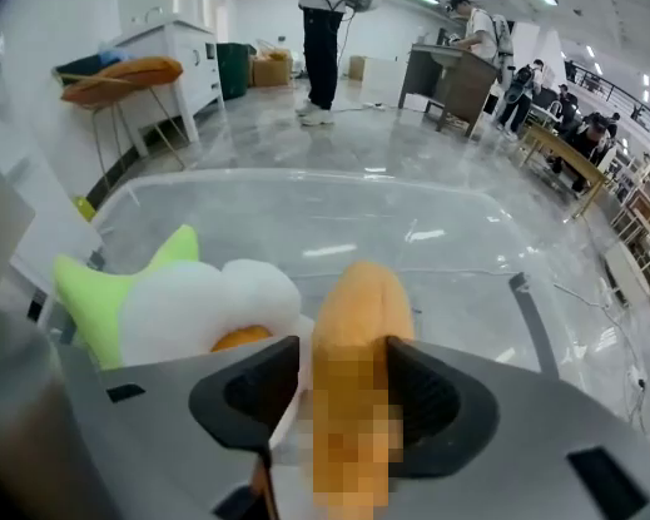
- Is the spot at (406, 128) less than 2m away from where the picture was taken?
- yes
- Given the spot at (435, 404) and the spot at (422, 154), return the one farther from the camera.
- the spot at (422, 154)
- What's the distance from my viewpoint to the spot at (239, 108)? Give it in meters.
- approximately 1.520m
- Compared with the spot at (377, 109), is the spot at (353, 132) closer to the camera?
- yes
